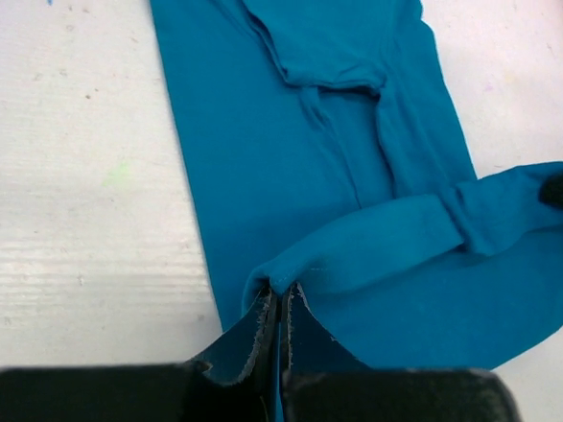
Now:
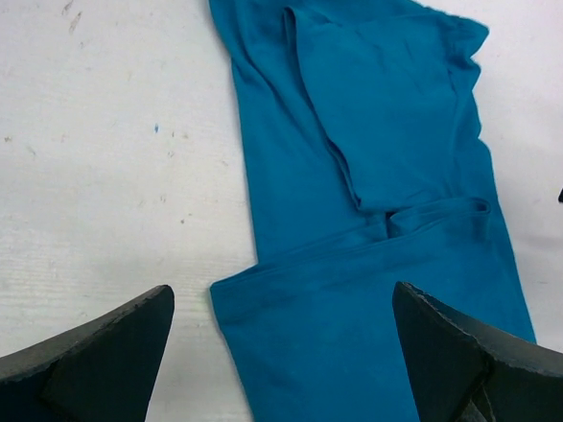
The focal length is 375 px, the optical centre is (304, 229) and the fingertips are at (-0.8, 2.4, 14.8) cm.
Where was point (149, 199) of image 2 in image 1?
[46, 73]
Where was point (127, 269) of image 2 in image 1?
[25, 140]
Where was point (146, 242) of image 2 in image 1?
[46, 115]
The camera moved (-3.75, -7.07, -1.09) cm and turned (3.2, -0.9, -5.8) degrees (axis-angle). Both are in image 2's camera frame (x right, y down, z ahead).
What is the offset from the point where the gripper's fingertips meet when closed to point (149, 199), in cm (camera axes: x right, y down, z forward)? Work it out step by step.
Match in image 1: (46, 73)
Lens distortion: small
Without the rotation = (46, 73) rotated by (-3.2, 0.9, 5.8) degrees = (76, 75)
Shift in y = 75 - 199 = -124 px
Pixels from centre = 75 - 229 = -154 px
Depth = (focal length * move down - pixels from centre * move ahead) / shift = (375 * (-7.07) - (-154) * (-1.09)) / (-124) = (-2651.25 - 167.86) / (-124) = -2819.11 / (-124) = 22.7 cm
Right of the camera = (x - centre x) * depth / focal length = (149 - 304) * 22.7 / 375 = -9.4 cm
Down from the camera = (y - centre y) * depth / focal length = (199 - 229) * 22.7 / 375 = -1.8 cm
Offset = (right, down, depth) - fingertips = (-9.4, -1.8, 22.7) - (-0.8, 2.4, 14.8) = (-8.6, -4.2, 7.9) cm
Between the fingers? no
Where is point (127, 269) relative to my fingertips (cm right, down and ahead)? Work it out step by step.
Match in image 1: (25, 140)
Lens distortion: small
Without the rotation = (25, 140) rotated by (-3.2, 0.9, 5.8) degrees = (47, 136)
Shift in y = 136 - 269 = -133 px
Pixels from centre = 136 - 229 = -93 px
Depth = (focal length * move down - pixels from centre * move ahead) / shift = (375 * (-7.07) - (-93) * (-1.09)) / (-133) = (-2651.25 - 101.37) / (-133) = -2752.62 / (-133) = 20.7 cm
Right of the camera = (x - centre x) * depth / focal length = (127 - 304) * 20.7 / 375 = -9.8 cm
Down from the camera = (y - centre y) * depth / focal length = (269 - 229) * 20.7 / 375 = 2.2 cm
Offset = (right, down, depth) - fingertips = (-9.8, 2.2, 20.7) - (-0.8, 2.4, 14.8) = (-9.0, -0.2, 5.9) cm
Between the fingers? no
